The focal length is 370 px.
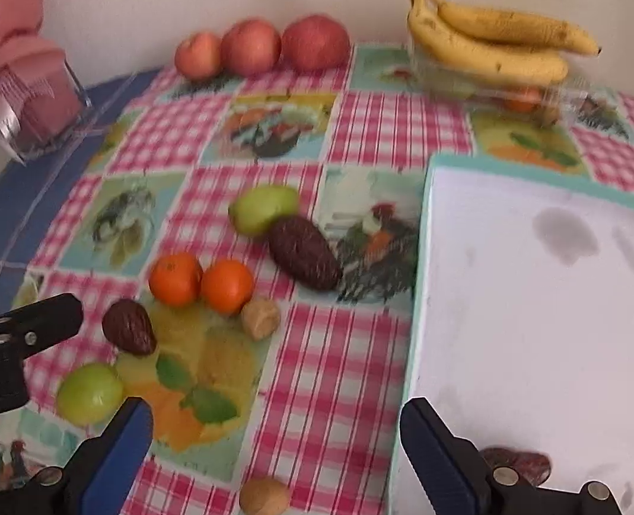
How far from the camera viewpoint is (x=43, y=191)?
14.64 inches

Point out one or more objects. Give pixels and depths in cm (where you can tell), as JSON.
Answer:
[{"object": "white tray", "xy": [566, 325], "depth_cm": 19.3}, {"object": "small brown nut", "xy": [265, 498], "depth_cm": 15.1}, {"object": "checked tablecloth", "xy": [335, 366], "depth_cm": 20.8}, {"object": "brown fruit", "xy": [522, 464]}]

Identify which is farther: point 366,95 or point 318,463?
point 366,95

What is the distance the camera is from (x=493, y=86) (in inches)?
10.96

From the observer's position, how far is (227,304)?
21.5 centimetres

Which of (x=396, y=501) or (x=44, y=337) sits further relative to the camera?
(x=396, y=501)

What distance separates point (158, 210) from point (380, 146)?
20.1 centimetres

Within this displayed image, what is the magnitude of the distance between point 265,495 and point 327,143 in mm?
270

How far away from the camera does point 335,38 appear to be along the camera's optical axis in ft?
1.167

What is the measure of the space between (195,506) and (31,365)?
0.197 meters

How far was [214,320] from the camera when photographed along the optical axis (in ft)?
0.769

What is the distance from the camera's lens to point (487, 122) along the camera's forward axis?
0.304 m

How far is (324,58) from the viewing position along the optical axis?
0.368m

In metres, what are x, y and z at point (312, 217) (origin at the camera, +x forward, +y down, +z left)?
(0.271, -0.030, 0.003)

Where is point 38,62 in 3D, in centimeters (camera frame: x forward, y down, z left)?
(27.2, -23.3, 29.3)

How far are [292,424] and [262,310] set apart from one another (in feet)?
0.226

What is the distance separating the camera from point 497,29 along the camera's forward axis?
272mm

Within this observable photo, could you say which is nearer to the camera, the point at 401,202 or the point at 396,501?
the point at 396,501
